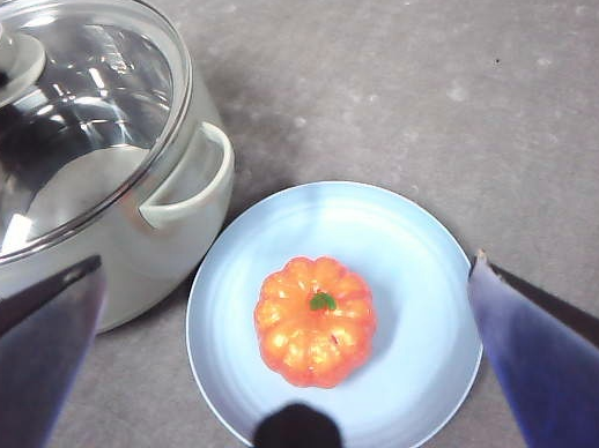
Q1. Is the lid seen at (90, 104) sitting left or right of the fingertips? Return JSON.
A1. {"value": "left"}

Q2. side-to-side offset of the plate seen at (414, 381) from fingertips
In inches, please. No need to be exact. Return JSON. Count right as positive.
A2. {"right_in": 3}

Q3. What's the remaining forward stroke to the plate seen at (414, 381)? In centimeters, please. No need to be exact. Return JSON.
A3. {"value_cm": 15}

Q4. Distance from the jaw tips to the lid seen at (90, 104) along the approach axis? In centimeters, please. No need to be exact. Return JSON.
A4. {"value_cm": 32}

